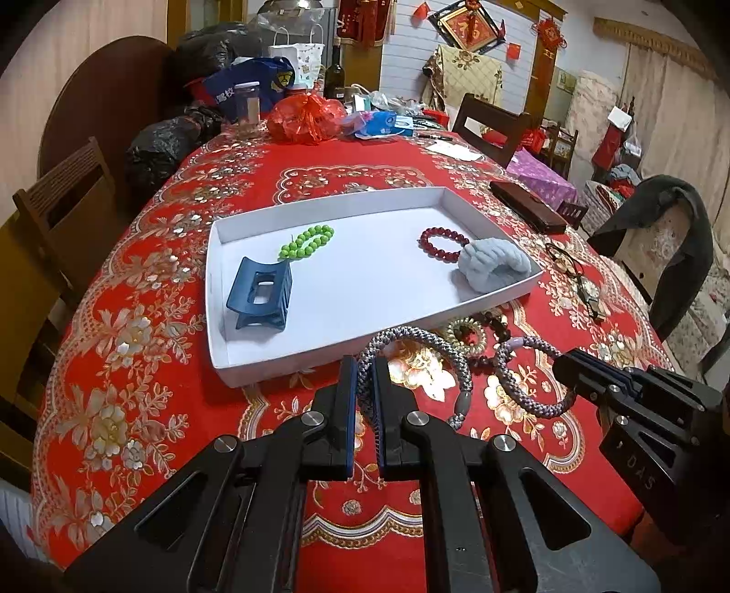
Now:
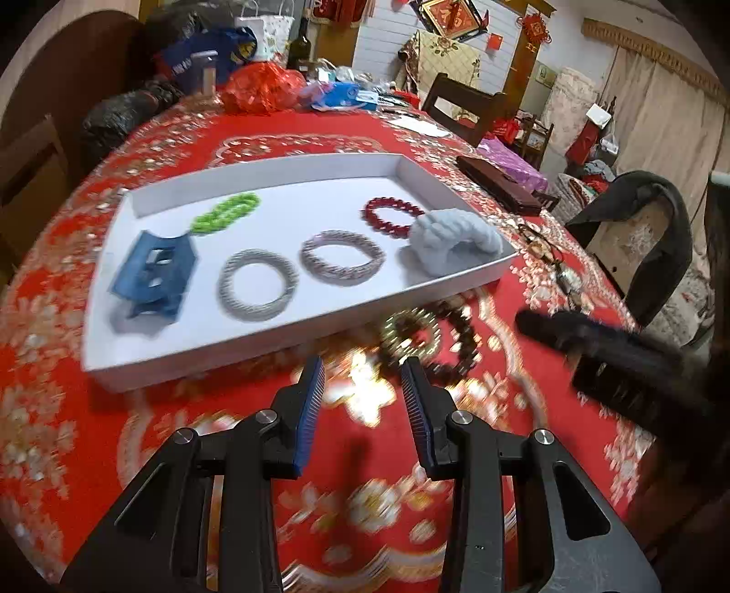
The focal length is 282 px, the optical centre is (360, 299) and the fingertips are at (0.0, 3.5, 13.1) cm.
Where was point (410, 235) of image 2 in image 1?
[459, 260]
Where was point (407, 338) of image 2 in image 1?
[461, 339]
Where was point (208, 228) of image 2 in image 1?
[295, 255]
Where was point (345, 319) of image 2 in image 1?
[417, 327]
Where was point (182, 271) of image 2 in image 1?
[286, 291]
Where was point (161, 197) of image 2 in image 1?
[242, 226]
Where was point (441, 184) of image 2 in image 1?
[480, 213]
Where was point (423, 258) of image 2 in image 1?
[469, 279]
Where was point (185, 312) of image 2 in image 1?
[288, 324]
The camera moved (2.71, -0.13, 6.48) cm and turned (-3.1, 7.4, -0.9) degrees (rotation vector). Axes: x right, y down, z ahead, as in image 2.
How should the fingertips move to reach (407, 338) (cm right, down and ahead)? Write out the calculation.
In image 1: (461, 339)
Lens distortion: too large to triangulate
Depth ≈ 17.4 cm
Right of the camera = (x - centre x) · depth / focal length = (407 - 360) · 17.4 / 282 = 2.9 cm
Down from the camera = (y - centre y) · depth / focal length = (338 - 299) · 17.4 / 282 = 2.4 cm
Offset = (right, down, depth) - fingertips = (2.9, 2.4, 17.4) - (0.0, 3.5, 13.1) = (2.9, -1.1, 4.3) cm
Would the fingertips close on that exact spot? no
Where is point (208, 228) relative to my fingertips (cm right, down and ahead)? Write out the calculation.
In image 1: (295, 255)
Lens distortion: too large to triangulate
Depth ≈ 21.8 cm
Right of the camera ≈ -13.5 cm
Down from the camera ≈ -6.3 cm
Offset = (right, down, depth) - fingertips = (-13.5, -6.3, 21.8) - (0.0, 3.5, 13.1) = (-13.5, -9.8, 8.7) cm
Would the fingertips close on that exact spot? no
